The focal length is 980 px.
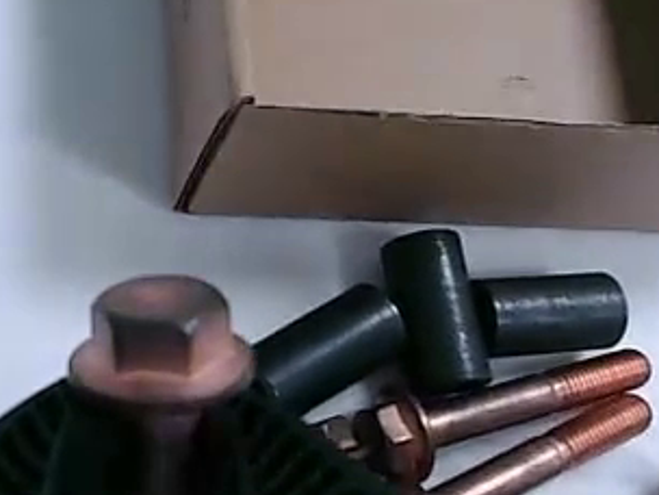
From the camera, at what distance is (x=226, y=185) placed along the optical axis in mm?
207

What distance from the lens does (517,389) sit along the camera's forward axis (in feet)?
0.73

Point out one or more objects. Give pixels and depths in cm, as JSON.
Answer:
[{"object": "copper bolt", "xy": [154, 344], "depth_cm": 11.3}, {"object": "open cardboard box", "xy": [501, 170], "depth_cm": 21.7}]

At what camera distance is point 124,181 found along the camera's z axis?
215 millimetres

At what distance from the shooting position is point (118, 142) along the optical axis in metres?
0.22

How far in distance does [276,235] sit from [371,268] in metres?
0.02

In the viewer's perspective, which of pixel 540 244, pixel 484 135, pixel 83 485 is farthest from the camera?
pixel 540 244

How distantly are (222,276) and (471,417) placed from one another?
61 millimetres

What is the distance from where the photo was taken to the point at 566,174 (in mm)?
224

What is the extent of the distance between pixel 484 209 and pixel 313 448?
0.448 feet

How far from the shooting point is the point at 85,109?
0.22 metres

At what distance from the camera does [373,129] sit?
0.19 meters

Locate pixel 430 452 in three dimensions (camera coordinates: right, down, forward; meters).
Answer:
(0.020, 0.042, 0.207)

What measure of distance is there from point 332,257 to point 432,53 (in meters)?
0.06

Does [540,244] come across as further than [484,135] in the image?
Yes

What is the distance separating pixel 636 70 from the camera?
276mm

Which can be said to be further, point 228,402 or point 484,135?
point 484,135

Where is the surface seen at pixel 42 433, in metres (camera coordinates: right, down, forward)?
(-0.033, 0.021, 0.111)
